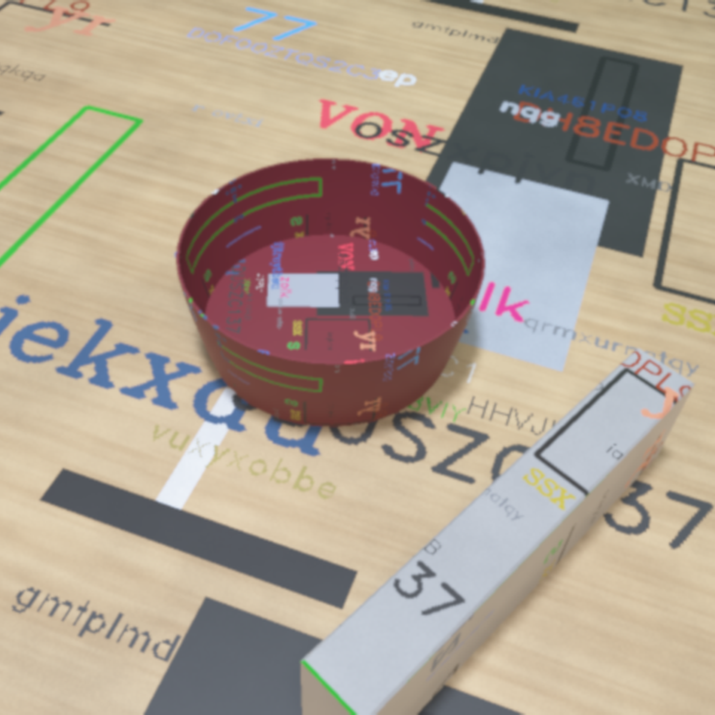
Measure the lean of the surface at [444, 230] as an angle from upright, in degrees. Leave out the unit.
9
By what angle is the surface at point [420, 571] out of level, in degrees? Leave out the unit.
0
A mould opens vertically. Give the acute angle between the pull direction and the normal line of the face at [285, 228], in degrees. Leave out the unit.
79
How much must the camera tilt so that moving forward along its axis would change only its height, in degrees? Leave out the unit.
42
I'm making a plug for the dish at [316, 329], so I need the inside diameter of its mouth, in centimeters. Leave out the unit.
10.6
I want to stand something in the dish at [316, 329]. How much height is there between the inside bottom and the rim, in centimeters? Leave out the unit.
3.4
